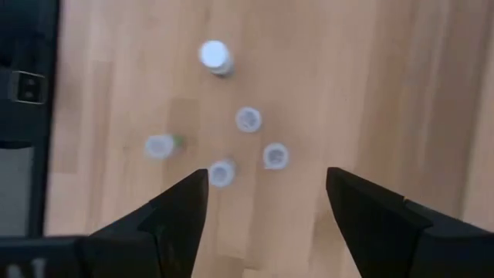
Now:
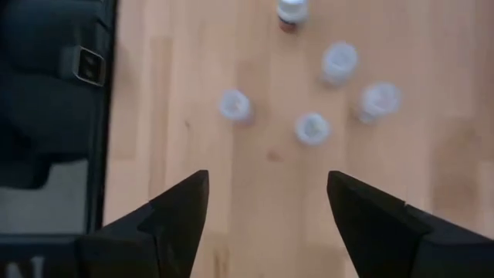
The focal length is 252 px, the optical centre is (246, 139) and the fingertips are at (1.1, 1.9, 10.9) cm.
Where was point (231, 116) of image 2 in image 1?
[155, 155]
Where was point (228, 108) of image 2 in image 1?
[153, 148]
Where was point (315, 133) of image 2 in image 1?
[222, 178]
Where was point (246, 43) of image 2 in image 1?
[182, 81]
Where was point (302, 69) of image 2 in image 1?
[227, 111]
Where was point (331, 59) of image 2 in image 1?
[241, 118]
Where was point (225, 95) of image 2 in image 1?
[152, 137]
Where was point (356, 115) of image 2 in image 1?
[262, 163]
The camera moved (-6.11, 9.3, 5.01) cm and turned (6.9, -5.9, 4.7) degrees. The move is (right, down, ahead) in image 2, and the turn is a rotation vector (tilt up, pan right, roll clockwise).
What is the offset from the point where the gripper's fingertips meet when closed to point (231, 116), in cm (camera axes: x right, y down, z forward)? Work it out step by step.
Match in image 1: (155, 155)
Lens distortion: small
With the camera's turn undone = (155, 155) rotated by (-6.9, 5.9, -4.7) degrees = (185, 191)
Parallax in y = 191 - 116 = 75 px
Pixels from centre = 191 - 139 = 52 px
Depth = (focal length * move down - pixels from centre * move ahead) / parallax = (252 * 9.3 - 52 * 5.01) / 75 = (2343.6 - 260.52) / 75 = 2083.08 / 75 = 27.8 cm
Right of the camera = (x - centre x) * depth / focal length = (231 - 246) * 27.8 / 252 = -1.7 cm
Down from the camera = (y - centre y) * depth / focal length = (116 - 139) * 27.8 / 252 = -2.5 cm
Offset = (right, down, depth) - fingertips = (-1.7, -2.5, 27.8) - (1.1, 1.9, 10.9) = (-2.8, -4.4, 16.9) cm
Between the fingers? no
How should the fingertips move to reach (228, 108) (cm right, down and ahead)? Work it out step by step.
Match in image 1: (153, 148)
Lens distortion: small
With the camera's turn undone = (153, 148) rotated by (-6.9, 5.9, -4.7) degrees = (183, 184)
Parallax in y = 184 - 108 = 76 px
Pixels from centre = 184 - 139 = 45 px
Depth = (focal length * move down - pixels from centre * move ahead) / parallax = (252 * 9.3 - 45 * 5.01) / 76 = (2343.6 - 225.45) / 76 = 2118.15 / 76 = 27.9 cm
Right of the camera = (x - centre x) * depth / focal length = (228 - 246) * 27.9 / 252 = -2.0 cm
Down from the camera = (y - centre y) * depth / focal length = (108 - 139) * 27.9 / 252 = -3.4 cm
Offset = (right, down, depth) - fingertips = (-2.0, -3.4, 27.9) - (1.1, 1.9, 10.9) = (-3.1, -5.3, 17.0) cm
Between the fingers? no
